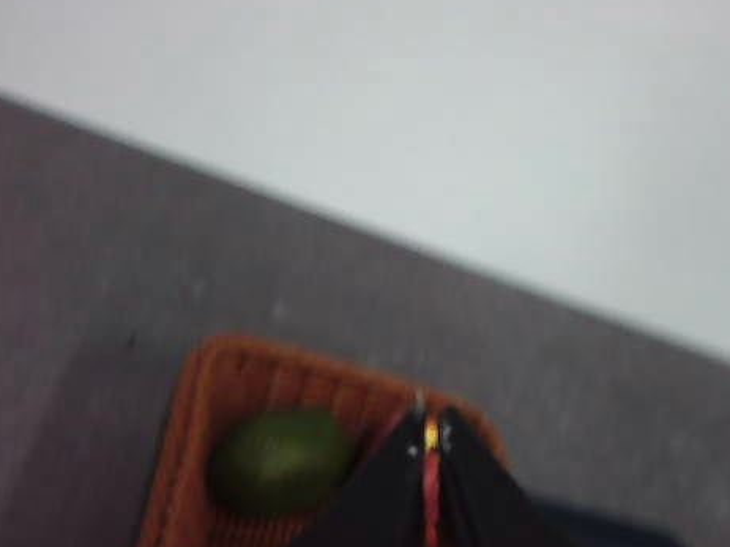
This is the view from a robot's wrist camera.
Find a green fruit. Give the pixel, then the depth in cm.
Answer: (279, 461), 37.1 centimetres
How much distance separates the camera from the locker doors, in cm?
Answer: not visible
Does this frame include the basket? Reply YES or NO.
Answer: YES
